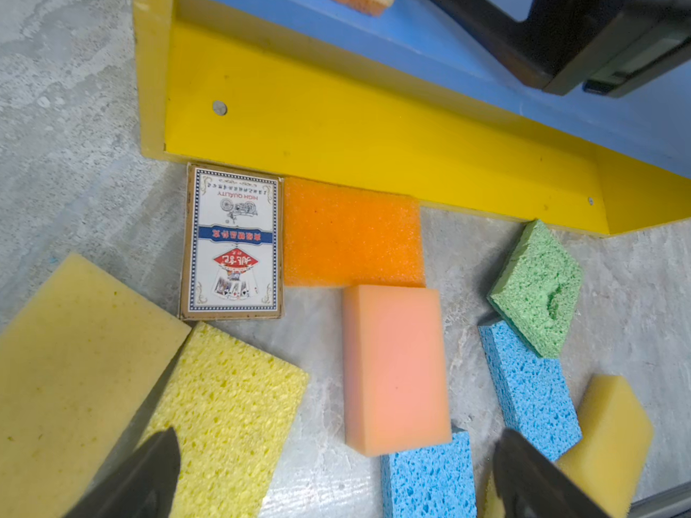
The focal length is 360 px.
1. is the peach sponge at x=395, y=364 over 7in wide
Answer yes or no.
no
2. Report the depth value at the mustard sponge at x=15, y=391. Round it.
It's roughly 6in from the lens.
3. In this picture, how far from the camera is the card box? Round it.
9in, roughly.
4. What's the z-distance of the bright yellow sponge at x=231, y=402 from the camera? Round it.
Roughly 8in.
